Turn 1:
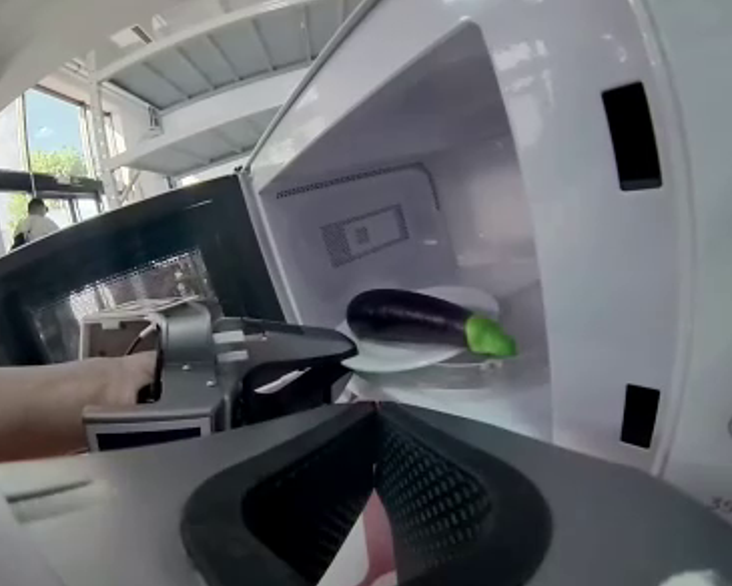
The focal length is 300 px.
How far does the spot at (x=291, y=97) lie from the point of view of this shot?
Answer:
0.158 metres
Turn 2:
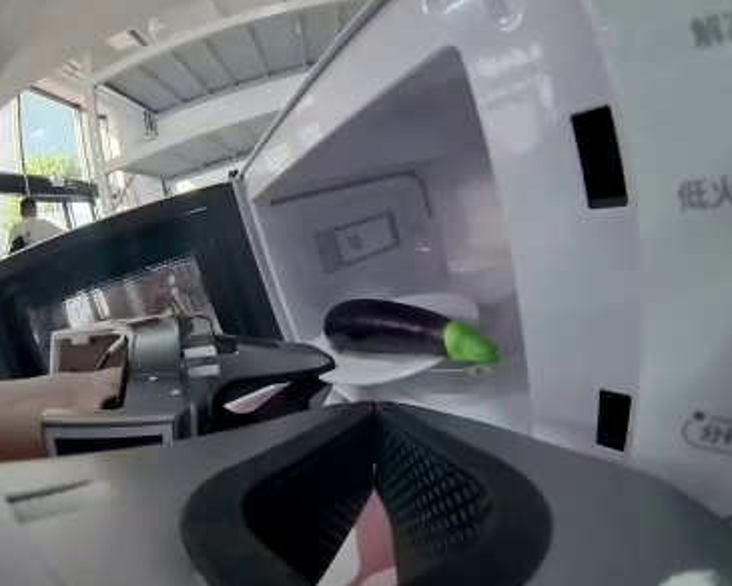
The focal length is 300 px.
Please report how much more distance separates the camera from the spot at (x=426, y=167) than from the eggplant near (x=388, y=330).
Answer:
0.190 metres
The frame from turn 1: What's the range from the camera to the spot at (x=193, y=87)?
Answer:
1.320 metres
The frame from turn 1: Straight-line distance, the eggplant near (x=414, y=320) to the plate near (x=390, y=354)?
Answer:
0.032 metres
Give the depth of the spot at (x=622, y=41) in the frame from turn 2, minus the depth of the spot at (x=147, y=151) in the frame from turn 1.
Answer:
-0.961 metres
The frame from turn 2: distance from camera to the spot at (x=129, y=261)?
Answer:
0.275 metres
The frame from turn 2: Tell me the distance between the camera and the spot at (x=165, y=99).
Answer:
1.299 metres
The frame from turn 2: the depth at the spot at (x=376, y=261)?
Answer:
0.429 metres
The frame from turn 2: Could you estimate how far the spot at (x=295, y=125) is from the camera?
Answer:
0.166 metres
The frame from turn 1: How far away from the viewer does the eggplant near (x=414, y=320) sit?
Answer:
0.217 metres
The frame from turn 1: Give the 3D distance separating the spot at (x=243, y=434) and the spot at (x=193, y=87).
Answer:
1.933 metres
